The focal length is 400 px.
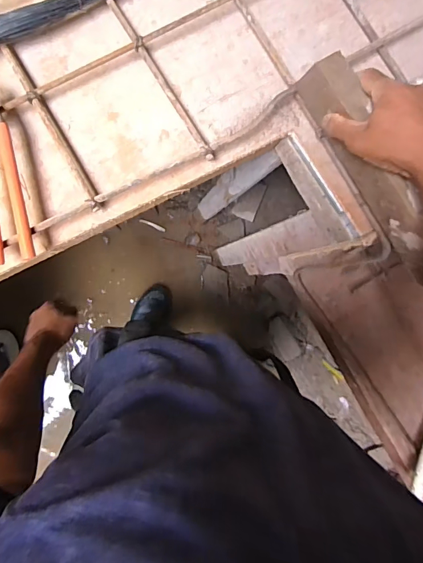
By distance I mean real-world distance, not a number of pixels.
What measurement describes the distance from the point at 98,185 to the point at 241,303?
1.032 m

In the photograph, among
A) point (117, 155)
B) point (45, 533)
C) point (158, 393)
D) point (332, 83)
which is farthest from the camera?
point (117, 155)

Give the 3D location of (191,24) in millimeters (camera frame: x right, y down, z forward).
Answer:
(-26, -362, 504)

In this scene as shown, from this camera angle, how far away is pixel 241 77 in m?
0.527

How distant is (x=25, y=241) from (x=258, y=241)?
0.568 metres

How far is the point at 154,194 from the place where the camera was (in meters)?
0.506

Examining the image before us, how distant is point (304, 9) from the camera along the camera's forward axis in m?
0.544

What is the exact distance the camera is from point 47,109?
47.1 centimetres

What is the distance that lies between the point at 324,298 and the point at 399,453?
28.4cm

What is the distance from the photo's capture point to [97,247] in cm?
138.8

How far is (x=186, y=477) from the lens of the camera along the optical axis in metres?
0.269

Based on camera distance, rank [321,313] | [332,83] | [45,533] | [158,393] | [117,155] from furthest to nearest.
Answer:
[321,313] > [117,155] > [332,83] > [158,393] > [45,533]

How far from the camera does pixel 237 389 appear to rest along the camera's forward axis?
0.405 metres

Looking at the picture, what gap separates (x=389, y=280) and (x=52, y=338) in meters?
0.615

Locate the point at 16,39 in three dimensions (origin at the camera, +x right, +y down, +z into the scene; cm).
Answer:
(-26.5, -33.1, 45.4)

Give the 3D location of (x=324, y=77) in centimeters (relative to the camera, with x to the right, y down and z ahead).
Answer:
(12.6, -23.6, 44.8)

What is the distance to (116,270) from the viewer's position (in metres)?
1.408

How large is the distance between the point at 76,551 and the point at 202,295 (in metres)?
1.256

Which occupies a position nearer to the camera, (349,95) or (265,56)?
(349,95)

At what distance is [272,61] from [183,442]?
471 mm

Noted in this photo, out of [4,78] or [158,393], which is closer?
[158,393]

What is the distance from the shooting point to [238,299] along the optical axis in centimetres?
147.8

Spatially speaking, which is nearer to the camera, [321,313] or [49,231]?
[49,231]
